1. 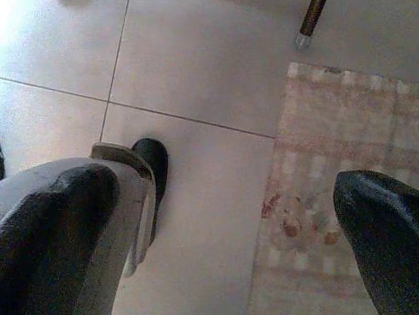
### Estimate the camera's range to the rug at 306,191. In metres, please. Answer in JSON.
{"answer_m": 0.635}

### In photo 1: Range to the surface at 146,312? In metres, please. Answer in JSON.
{"answer_m": 0.630}

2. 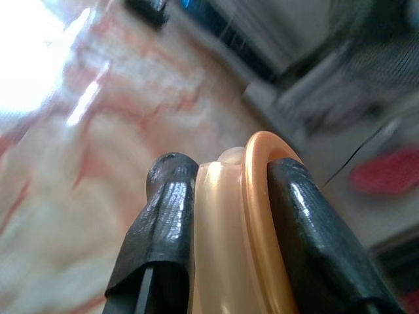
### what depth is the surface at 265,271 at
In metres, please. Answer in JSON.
{"answer_m": 0.064}

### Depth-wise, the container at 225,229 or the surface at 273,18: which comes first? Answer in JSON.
{"answer": "container at 225,229"}

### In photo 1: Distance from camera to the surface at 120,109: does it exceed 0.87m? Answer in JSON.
{"answer": false}

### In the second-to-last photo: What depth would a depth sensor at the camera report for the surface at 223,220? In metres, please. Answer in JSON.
{"answer_m": 0.628}

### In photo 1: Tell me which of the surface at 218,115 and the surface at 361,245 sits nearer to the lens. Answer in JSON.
{"answer": "surface at 361,245"}

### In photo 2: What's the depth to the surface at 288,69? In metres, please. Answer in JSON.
{"answer_m": 0.910}

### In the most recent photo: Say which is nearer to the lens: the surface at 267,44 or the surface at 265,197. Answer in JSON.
{"answer": "surface at 265,197"}

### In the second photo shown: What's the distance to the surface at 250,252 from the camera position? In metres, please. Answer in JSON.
{"answer_m": 0.069}

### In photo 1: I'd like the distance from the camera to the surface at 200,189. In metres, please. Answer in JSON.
{"answer_m": 0.617}

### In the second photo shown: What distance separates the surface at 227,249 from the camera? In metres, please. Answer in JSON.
{"answer_m": 0.071}

